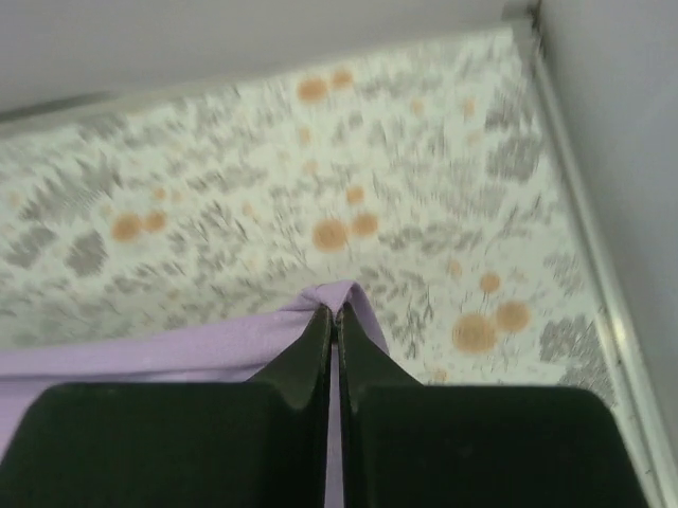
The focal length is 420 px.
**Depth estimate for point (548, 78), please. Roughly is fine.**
About 49 centimeters.

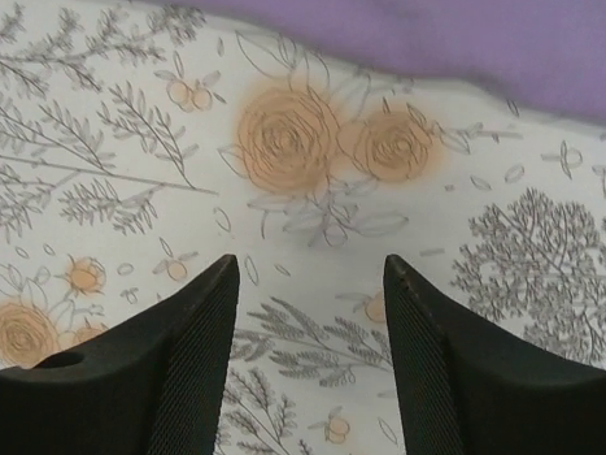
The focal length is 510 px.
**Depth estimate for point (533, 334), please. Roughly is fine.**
About 20 centimeters.

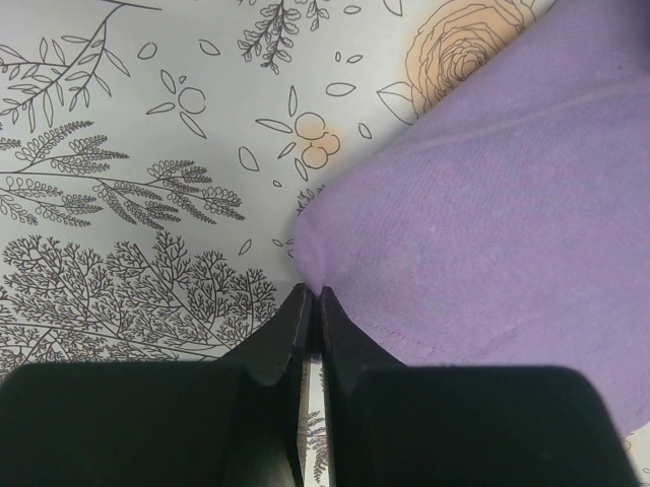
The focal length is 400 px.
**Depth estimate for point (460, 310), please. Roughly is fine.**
About 15 centimeters.

